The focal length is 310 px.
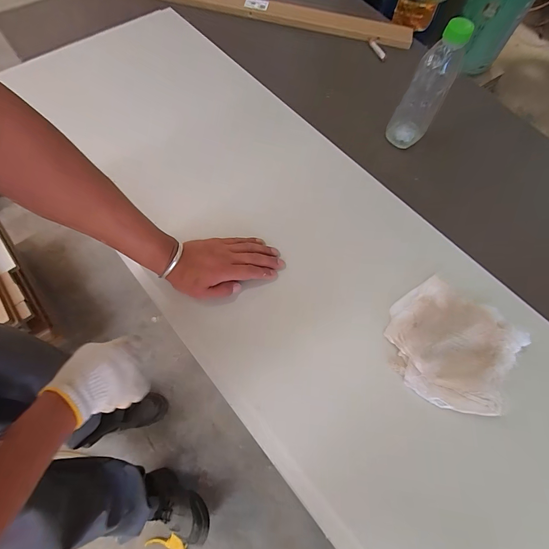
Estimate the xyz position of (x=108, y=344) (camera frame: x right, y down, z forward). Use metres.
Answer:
(-0.242, 0.103, 0.450)

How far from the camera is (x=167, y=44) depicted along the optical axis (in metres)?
0.740

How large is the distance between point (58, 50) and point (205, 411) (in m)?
1.041

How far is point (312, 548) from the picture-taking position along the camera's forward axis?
0.878 meters

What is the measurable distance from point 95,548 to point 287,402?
90.2 centimetres

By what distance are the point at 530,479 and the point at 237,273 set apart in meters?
0.428

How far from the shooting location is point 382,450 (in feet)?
1.285

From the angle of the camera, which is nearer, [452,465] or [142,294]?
[452,465]

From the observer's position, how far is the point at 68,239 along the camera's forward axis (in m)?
1.213

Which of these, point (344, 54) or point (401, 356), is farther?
point (344, 54)

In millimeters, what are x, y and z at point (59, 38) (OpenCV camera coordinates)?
(-509, -559, 738)

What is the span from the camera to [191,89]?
0.745 metres

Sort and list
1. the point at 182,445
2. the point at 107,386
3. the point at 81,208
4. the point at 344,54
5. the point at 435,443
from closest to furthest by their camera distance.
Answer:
the point at 81,208 < the point at 435,443 < the point at 107,386 < the point at 344,54 < the point at 182,445

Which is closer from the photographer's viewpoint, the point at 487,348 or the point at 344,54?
the point at 487,348

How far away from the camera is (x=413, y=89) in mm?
571

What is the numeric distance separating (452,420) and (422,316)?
140mm

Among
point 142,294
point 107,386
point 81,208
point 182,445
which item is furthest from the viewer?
point 142,294

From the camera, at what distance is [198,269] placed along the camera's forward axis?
439 mm

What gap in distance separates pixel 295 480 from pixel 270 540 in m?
0.712

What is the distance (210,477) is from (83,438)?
391 mm

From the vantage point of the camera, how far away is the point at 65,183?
0.321 m

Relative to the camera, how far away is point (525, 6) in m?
1.351

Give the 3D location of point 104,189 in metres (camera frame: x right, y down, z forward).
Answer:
(-0.199, -0.100, 0.364)
